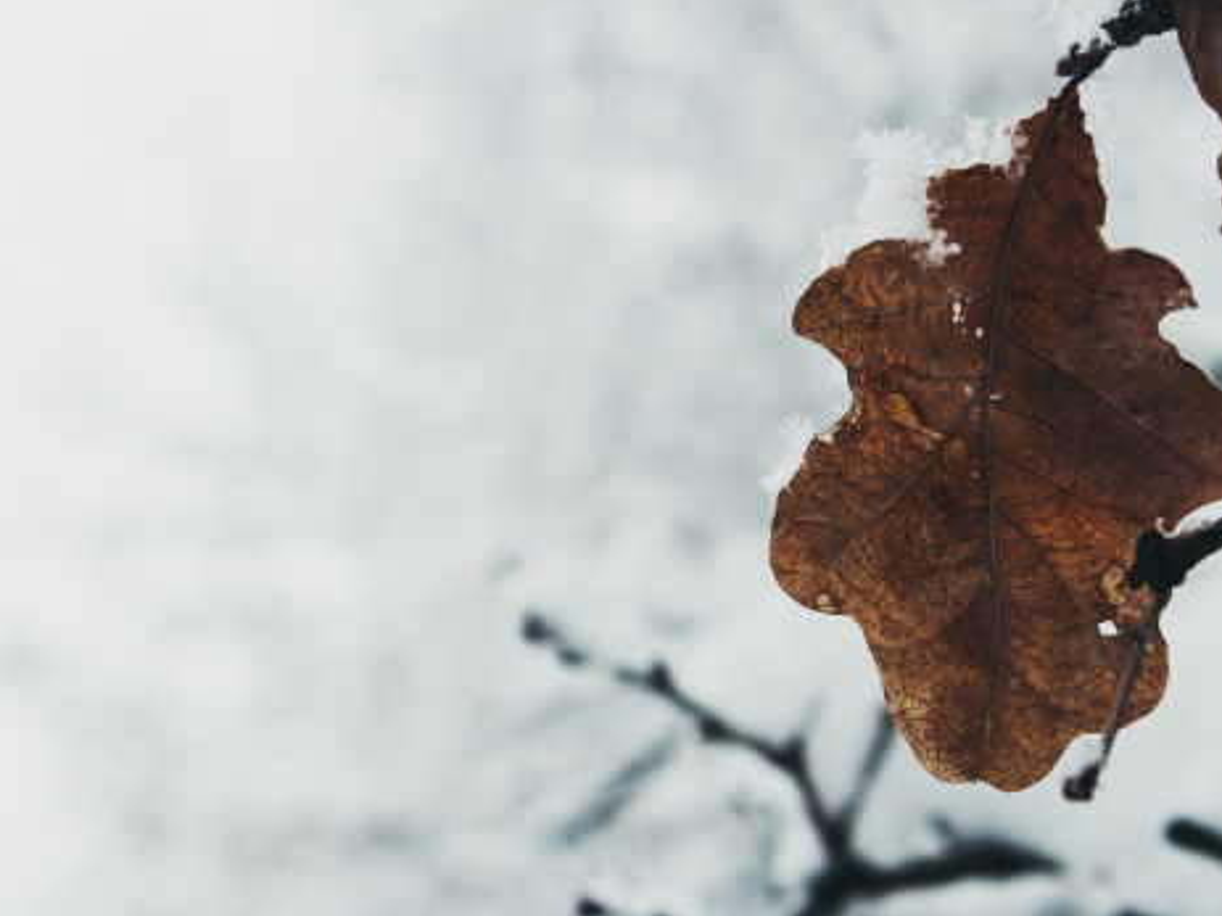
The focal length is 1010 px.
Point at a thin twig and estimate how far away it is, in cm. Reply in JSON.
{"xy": [1120, 700], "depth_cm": 11.7}
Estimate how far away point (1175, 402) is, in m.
0.154
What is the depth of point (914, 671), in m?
0.171
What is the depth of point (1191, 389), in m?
0.153
